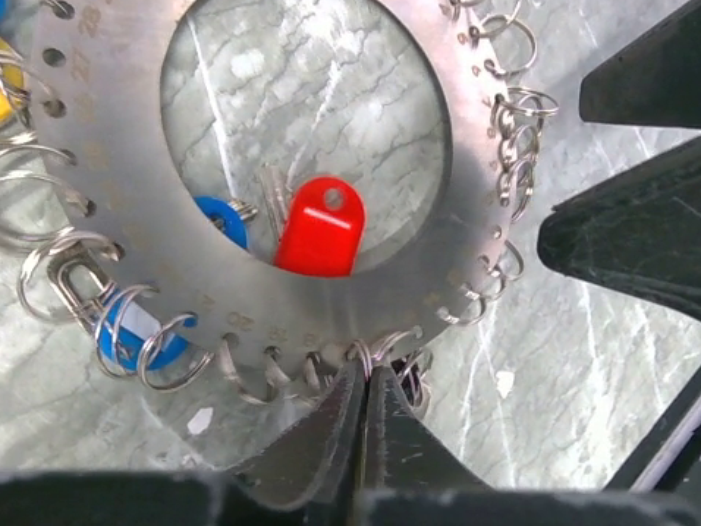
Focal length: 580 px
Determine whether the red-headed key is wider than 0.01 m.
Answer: yes
